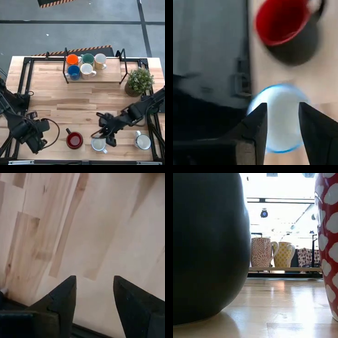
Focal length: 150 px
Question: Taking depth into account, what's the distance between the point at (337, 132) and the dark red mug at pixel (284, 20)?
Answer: 254 mm.

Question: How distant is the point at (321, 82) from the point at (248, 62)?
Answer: 178 mm.

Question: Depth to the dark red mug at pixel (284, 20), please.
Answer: 275 mm.

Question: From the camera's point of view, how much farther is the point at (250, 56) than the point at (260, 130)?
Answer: 301 mm.

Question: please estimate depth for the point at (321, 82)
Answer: 268 mm.

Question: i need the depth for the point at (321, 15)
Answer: 297 mm.

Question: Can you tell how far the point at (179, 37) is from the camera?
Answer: 1765 mm.

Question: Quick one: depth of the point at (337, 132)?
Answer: 61 mm.

